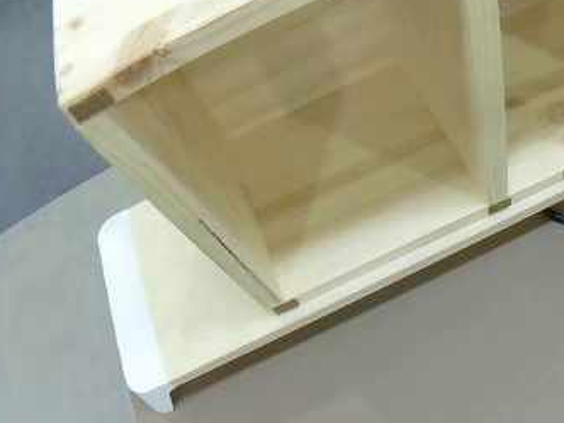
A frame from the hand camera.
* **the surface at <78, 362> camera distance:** 50.3 inches
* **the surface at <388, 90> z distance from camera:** 22.0 inches
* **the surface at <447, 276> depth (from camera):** 20.5 inches
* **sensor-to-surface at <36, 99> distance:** 78.5 inches
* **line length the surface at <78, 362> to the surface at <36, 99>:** 42.8 inches
